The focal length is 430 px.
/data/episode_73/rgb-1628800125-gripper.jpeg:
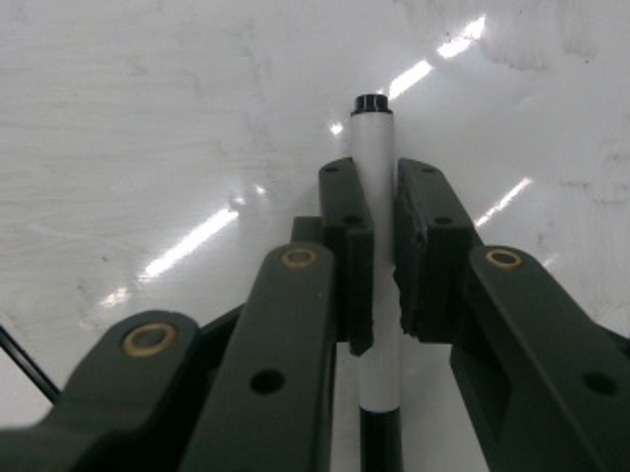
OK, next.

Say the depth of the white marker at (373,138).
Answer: 9.9 cm
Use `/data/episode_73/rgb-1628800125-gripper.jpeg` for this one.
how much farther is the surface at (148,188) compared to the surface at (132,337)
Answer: 4.3 cm
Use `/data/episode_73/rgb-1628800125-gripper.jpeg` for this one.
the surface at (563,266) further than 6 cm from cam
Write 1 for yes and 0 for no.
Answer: 1
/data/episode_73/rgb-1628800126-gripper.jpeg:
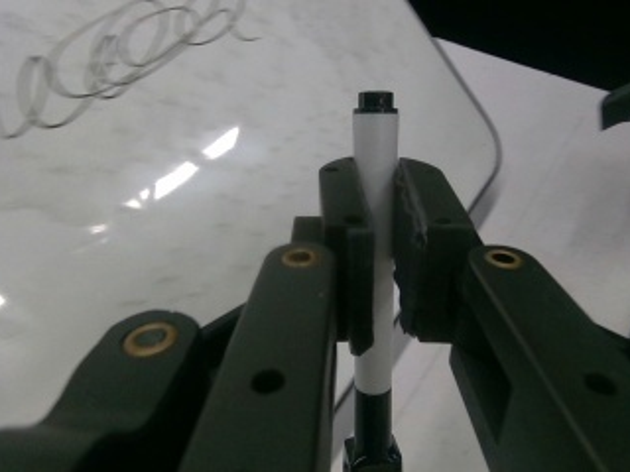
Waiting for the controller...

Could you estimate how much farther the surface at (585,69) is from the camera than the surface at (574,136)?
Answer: 16.3 cm
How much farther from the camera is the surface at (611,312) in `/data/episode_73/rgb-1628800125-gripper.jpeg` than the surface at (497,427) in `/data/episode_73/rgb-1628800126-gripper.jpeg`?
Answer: 4.4 cm
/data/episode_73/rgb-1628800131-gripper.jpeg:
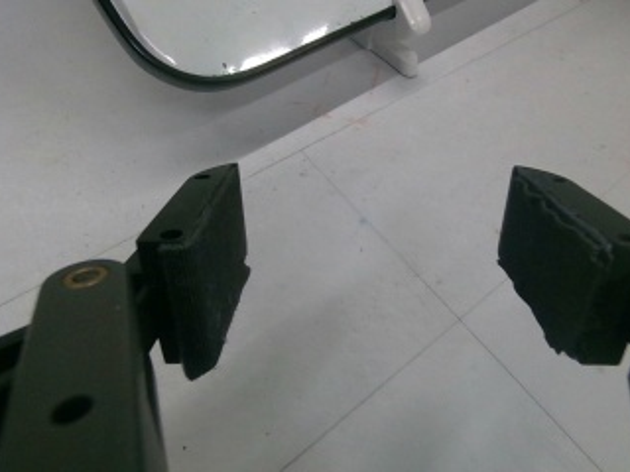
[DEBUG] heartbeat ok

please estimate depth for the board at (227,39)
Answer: 15.6 cm
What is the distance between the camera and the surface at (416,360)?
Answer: 13.4 cm
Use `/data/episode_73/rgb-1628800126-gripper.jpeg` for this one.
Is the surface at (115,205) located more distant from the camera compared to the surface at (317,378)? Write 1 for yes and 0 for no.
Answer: 1
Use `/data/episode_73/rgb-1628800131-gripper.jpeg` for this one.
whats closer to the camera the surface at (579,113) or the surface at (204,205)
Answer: The surface at (204,205)
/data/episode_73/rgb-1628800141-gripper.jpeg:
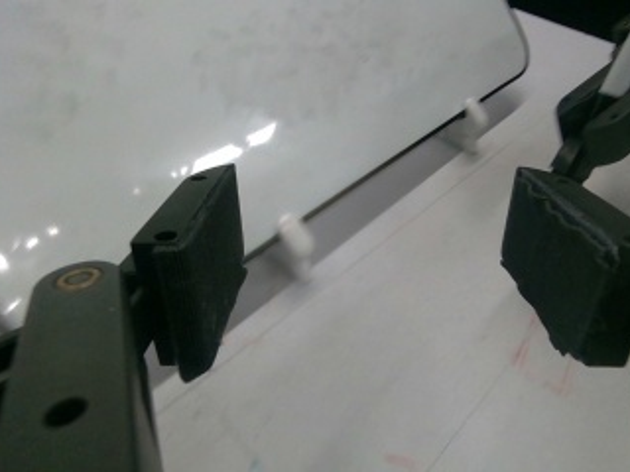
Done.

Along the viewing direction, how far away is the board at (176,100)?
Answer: 19.6 cm
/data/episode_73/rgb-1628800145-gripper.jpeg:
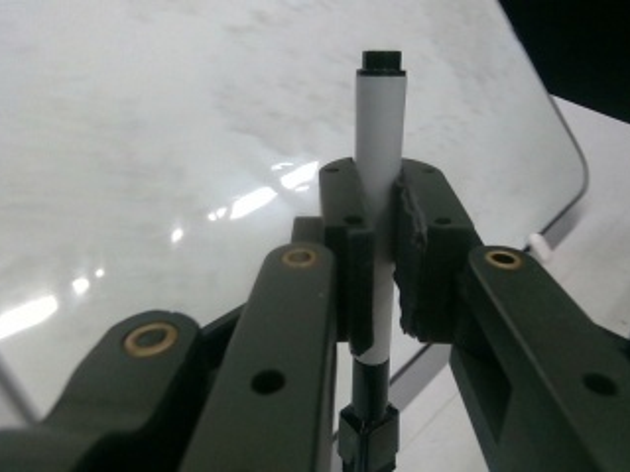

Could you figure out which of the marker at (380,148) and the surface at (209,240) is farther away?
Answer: The surface at (209,240)
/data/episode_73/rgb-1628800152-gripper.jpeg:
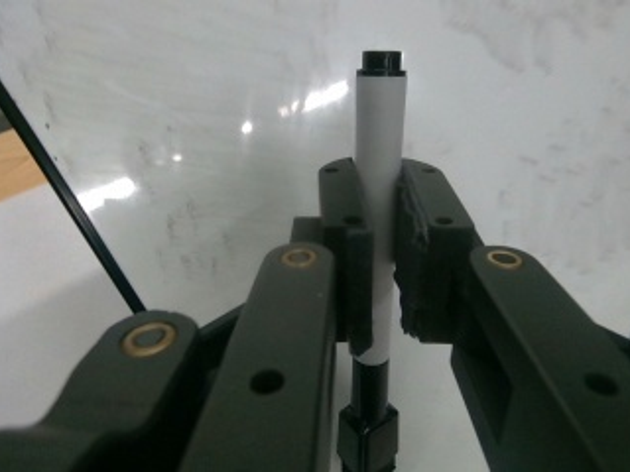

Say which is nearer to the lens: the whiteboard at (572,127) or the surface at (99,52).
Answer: The surface at (99,52)
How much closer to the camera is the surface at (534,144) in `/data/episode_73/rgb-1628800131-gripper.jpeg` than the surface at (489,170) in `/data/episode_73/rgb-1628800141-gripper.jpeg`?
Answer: 11.1 cm
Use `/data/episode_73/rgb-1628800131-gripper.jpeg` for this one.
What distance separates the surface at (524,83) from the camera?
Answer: 20.7 cm
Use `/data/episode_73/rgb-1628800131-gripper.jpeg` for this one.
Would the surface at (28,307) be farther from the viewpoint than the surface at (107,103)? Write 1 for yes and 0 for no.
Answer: 0
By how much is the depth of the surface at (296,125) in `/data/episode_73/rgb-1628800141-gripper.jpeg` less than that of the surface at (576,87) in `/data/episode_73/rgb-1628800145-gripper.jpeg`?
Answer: 41.4 cm
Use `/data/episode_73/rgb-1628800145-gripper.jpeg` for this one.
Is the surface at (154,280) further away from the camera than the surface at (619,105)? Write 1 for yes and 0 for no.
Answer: 0
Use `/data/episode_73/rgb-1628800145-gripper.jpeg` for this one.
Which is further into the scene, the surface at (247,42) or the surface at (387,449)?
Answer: The surface at (247,42)
